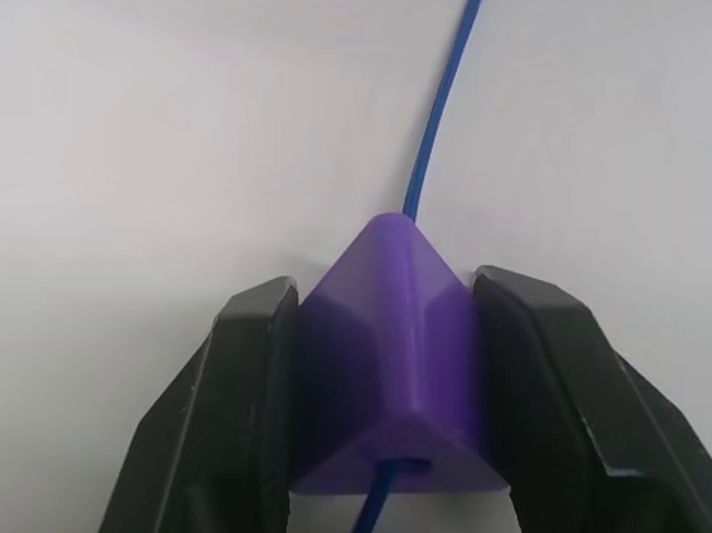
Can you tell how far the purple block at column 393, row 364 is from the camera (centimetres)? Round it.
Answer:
Approximately 7 cm.
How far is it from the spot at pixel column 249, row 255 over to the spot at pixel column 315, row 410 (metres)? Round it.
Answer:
Approximately 0.04 m.
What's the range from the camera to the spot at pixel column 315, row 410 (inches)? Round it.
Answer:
Approximately 3 in.
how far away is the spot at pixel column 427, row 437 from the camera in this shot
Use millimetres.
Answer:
Approximately 72 mm.
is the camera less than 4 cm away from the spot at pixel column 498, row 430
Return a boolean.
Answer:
False
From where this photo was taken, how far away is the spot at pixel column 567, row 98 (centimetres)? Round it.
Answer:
Approximately 12 cm.
